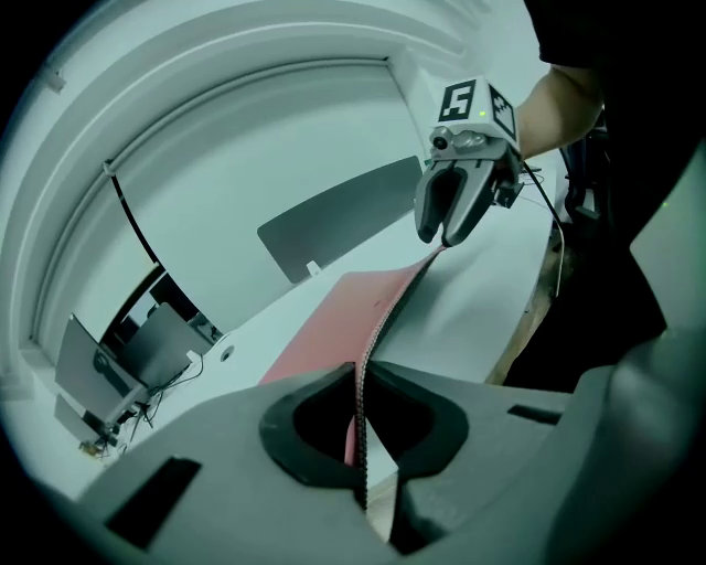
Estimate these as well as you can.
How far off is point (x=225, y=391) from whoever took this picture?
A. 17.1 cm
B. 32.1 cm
B. 32.1 cm
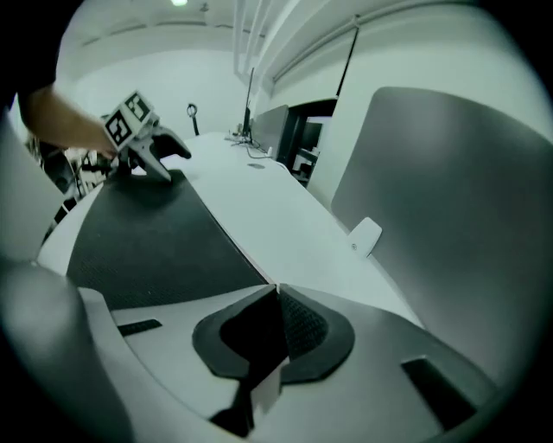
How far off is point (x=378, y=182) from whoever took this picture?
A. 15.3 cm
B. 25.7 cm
A. 15.3 cm
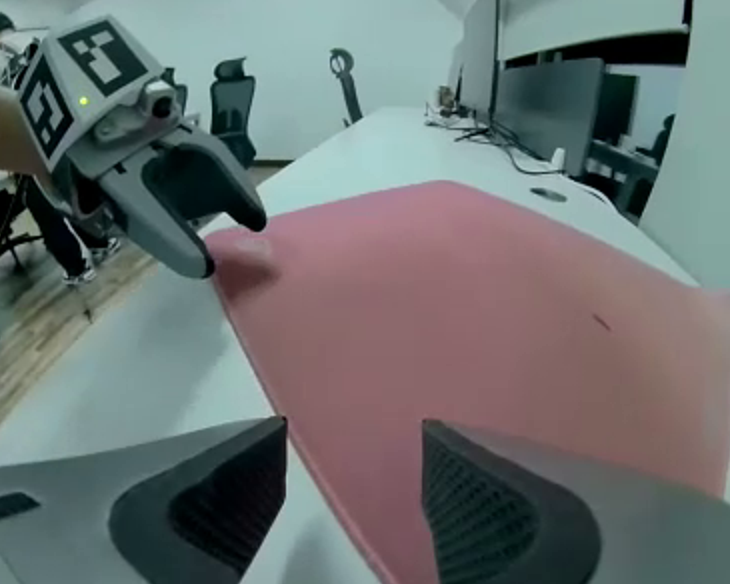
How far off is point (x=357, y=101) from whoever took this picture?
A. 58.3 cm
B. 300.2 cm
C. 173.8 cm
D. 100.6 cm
C. 173.8 cm
